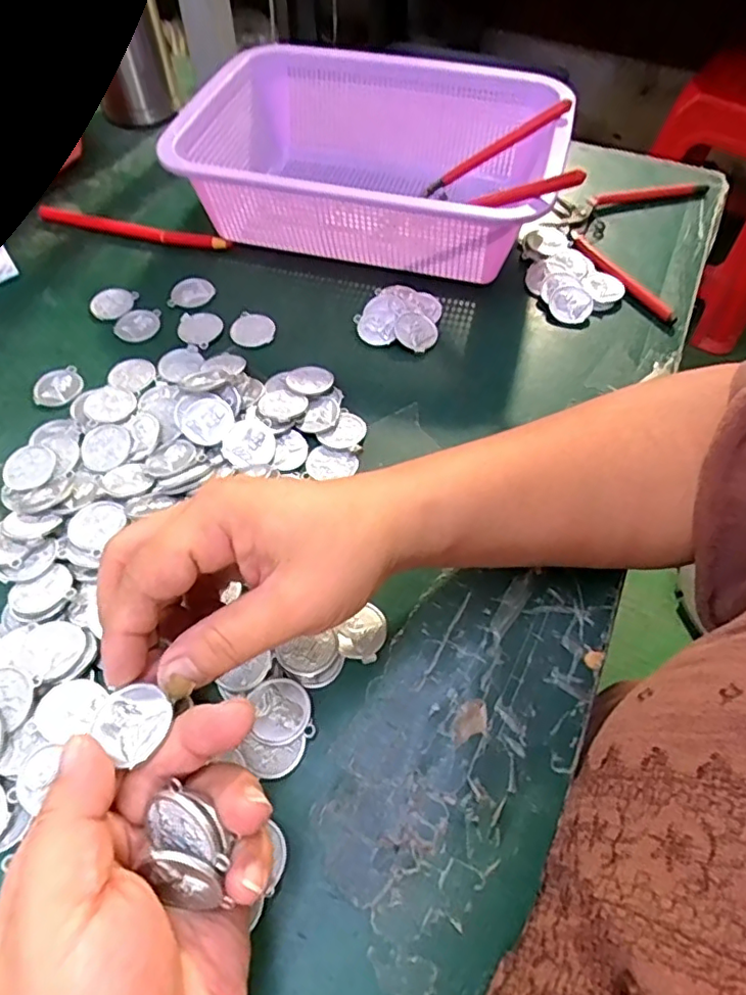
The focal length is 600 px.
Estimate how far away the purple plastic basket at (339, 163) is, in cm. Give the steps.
Edge pixels: (158, 138), (550, 205)
Real size: about 29.5 cm
Apparent size = sqrt((550 - 158)^2 + (205 - 138)^2) = 398 px
Depth = focal length * real size / apparent size = 600 * 29.5 / 398 = 44.5 cm
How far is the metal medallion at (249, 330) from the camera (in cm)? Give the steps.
Edge pixels: (229, 331), (276, 331)
Real size: about 3.2 cm
Apparent size = 276 - 229 = 47 px
Depth = focal length * real size / apparent size = 600 * 3.2 / 47 = 40.9 cm
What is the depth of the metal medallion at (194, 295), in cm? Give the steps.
Edge pixels: (170, 293), (216, 293)
Real size: about 3.2 cm
Apparent size = 216 - 170 = 46 px
Depth = focal length * real size / apparent size = 600 * 3.2 / 46 = 41.7 cm
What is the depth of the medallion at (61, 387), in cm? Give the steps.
Edge pixels: (32, 388), (83, 388)
Real size: about 3.2 cm
Apparent size = 83 - 32 = 51 px
Depth = focal length * real size / apparent size = 600 * 3.2 / 51 = 37.6 cm
